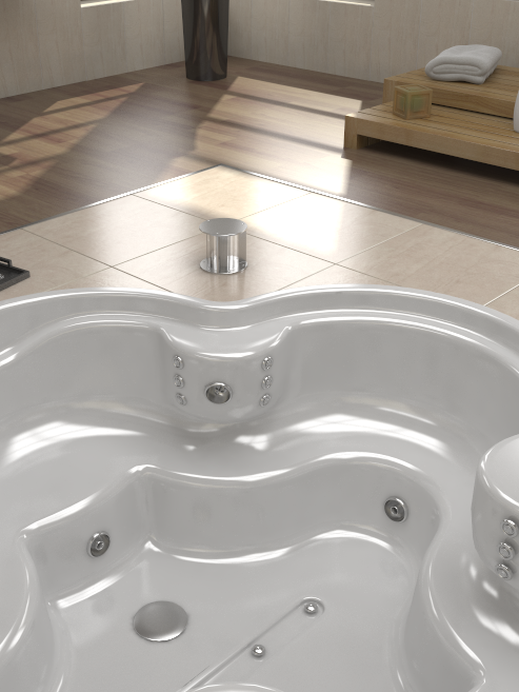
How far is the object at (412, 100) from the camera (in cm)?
400.1
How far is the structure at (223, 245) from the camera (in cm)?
292.1
